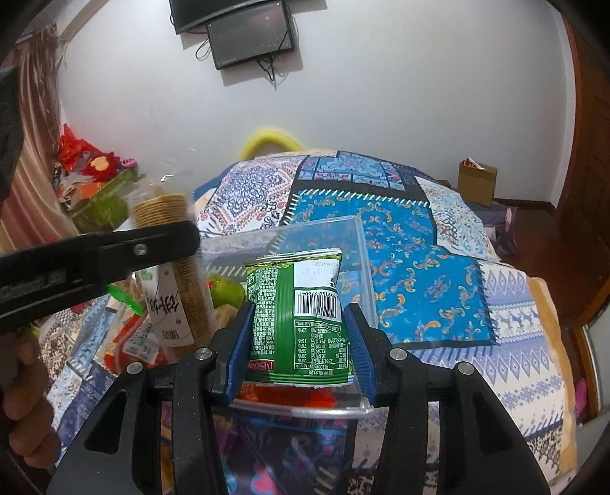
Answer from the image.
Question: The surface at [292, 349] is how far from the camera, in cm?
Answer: 9.6cm

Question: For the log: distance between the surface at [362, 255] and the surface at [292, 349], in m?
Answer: 0.098m

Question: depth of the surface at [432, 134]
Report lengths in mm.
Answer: 987mm

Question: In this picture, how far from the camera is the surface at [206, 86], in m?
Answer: 0.947m

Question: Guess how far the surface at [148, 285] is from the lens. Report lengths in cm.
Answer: 10.5cm

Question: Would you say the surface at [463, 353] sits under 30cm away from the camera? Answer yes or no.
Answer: Yes

